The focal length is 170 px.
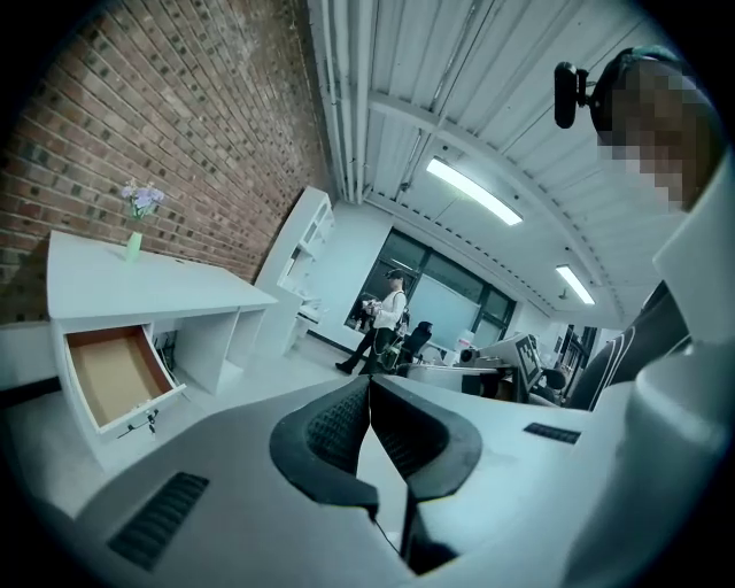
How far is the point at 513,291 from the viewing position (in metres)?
3.61

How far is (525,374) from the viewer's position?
0.483ft

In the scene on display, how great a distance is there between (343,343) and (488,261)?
11.806ft

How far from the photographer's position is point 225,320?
887 mm

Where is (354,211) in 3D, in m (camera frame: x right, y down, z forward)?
(-0.319, -1.640, 3.296)

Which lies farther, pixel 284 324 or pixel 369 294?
pixel 369 294

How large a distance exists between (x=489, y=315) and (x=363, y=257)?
3.35 metres

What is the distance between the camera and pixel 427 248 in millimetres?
3766

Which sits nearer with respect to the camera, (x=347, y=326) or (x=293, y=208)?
(x=293, y=208)

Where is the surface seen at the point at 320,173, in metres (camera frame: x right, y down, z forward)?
(-0.697, -1.697, 2.139)

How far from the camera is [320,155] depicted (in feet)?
6.08

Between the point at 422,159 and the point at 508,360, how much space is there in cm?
264.9

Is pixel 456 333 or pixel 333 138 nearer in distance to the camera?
pixel 333 138

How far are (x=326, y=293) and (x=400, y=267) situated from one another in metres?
1.64

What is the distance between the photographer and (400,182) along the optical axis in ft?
8.81

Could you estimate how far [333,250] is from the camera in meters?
3.23

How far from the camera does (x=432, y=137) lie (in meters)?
1.47
